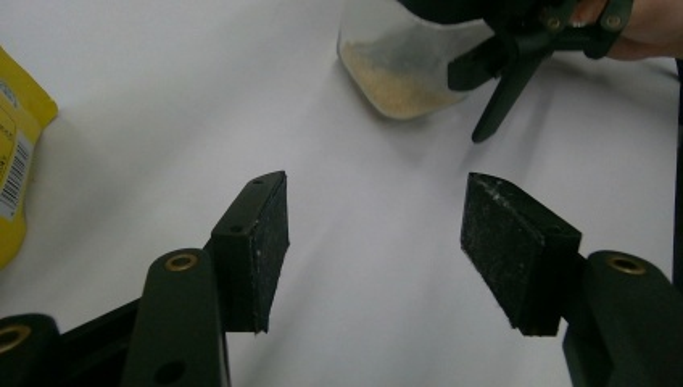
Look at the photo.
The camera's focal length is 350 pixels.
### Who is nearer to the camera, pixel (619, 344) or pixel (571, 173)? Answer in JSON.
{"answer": "pixel (619, 344)"}

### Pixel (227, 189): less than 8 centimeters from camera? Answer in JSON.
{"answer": false}

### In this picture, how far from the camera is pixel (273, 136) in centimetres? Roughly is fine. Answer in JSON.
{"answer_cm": 19}

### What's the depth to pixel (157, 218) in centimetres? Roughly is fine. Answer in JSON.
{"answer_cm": 16}

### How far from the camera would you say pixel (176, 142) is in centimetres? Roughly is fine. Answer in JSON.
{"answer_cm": 17}

